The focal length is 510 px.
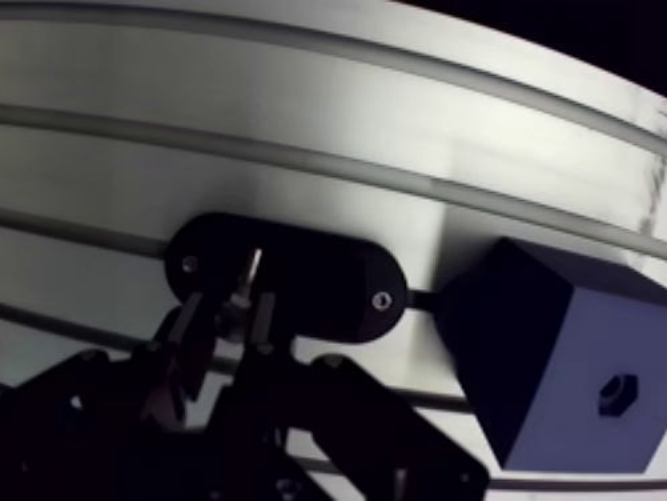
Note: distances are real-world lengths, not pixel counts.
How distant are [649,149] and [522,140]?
0.07 meters

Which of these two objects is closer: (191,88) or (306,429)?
(306,429)

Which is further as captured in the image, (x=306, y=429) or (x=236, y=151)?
(x=236, y=151)

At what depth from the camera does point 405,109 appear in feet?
0.67

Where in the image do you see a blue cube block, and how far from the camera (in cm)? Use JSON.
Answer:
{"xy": [549, 348], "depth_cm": 16.1}

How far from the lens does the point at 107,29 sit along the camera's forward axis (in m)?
0.19

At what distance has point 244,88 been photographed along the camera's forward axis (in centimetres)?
20.0

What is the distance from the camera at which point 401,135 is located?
207 millimetres

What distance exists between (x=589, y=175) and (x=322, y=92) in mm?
126

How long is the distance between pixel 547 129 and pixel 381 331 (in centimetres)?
11.5

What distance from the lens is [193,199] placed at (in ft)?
0.69

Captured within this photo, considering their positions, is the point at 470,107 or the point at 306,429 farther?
the point at 470,107

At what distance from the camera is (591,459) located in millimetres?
170

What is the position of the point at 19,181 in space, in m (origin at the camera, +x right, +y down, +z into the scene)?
(-0.147, -0.033, 0.206)

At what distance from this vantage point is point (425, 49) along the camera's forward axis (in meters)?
0.20

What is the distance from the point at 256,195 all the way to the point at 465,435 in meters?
0.16

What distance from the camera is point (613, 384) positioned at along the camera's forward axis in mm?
171

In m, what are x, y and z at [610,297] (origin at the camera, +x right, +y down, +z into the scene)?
(0.094, 0.015, 0.154)
